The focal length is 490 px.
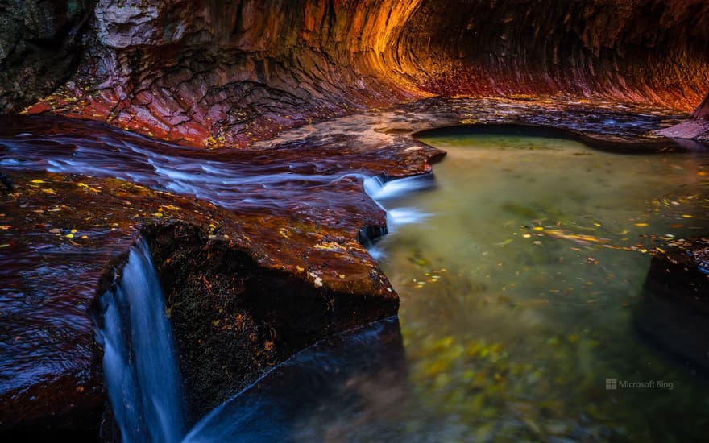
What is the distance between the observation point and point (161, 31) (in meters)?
7.03

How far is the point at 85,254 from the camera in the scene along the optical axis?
214 cm

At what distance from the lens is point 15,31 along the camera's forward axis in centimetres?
592

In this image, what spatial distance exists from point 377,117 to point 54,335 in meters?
8.58

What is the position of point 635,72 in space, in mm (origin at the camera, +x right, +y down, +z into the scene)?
(8671, -4590, 15188)

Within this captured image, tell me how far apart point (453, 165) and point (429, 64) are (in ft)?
27.5

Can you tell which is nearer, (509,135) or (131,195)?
(131,195)

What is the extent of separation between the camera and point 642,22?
14617mm

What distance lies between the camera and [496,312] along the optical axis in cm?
361

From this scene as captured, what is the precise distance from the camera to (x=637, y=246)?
445cm

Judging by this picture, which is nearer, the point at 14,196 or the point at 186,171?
the point at 14,196

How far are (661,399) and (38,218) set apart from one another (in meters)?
3.43

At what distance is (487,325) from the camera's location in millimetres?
3467

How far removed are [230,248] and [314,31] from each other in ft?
28.3

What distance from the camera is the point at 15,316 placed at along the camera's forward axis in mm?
1700

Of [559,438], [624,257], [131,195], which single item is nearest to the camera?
[559,438]

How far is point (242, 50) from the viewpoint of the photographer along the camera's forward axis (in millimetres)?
8578

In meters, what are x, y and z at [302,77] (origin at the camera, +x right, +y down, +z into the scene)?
(-1.07, -2.96, 10.12)

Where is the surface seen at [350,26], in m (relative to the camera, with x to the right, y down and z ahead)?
(-0.10, -4.58, 11.58)

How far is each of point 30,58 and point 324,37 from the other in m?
6.14

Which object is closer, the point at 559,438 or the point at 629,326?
the point at 559,438

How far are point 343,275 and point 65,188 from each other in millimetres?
1797

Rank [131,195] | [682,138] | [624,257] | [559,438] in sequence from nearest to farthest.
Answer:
[559,438] < [131,195] < [624,257] < [682,138]
